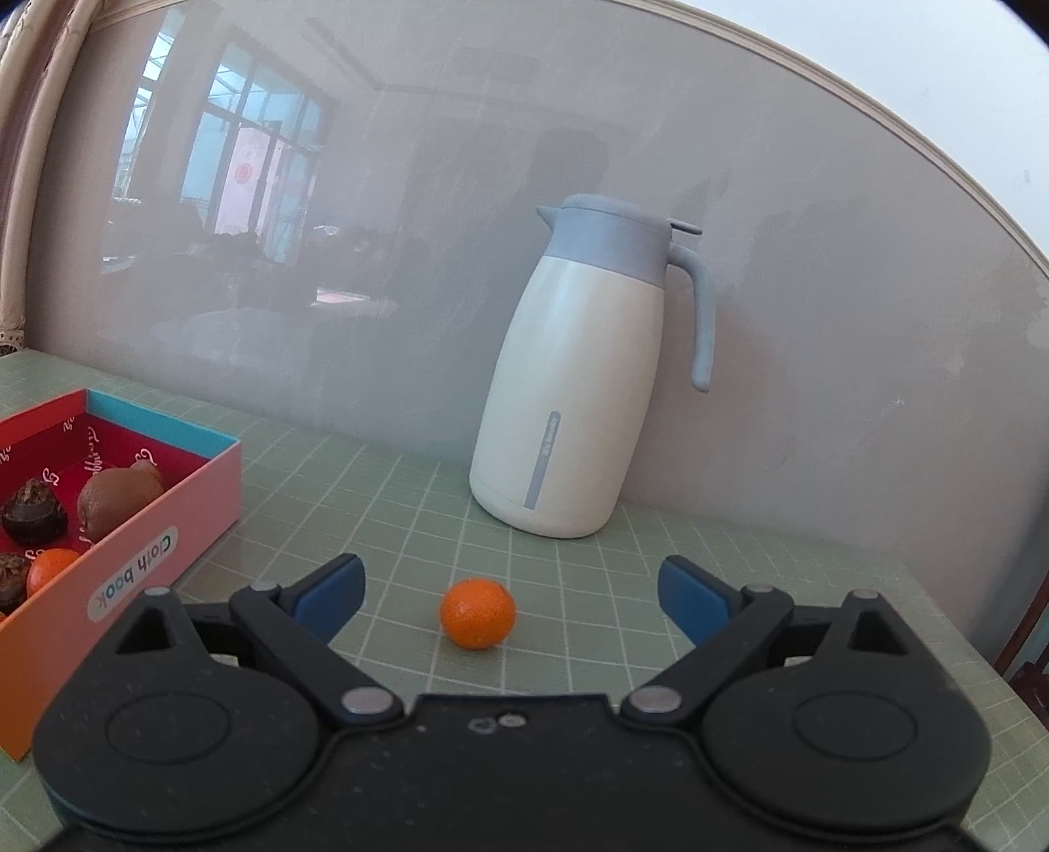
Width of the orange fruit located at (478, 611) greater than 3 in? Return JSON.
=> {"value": false}
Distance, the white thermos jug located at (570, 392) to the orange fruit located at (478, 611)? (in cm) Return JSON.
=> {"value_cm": 17.3}
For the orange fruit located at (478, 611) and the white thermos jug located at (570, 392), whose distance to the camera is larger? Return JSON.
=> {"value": "white thermos jug"}
